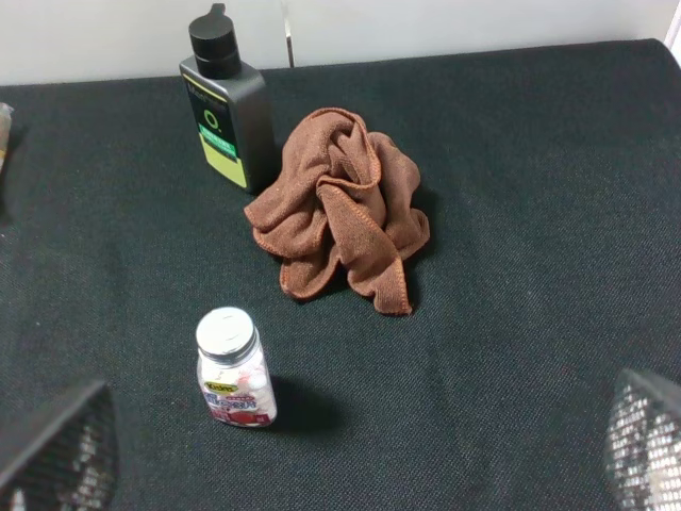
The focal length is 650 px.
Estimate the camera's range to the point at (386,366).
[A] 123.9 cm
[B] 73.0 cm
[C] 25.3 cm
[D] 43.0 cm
D
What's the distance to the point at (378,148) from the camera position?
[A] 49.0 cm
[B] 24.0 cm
A
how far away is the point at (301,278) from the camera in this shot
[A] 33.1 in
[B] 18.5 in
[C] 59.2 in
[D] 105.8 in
B
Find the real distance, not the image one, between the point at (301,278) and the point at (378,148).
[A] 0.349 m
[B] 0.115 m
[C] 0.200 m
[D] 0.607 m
B
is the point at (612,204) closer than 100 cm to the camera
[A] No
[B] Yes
B
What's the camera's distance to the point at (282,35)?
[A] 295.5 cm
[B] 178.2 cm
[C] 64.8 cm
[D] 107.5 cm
C
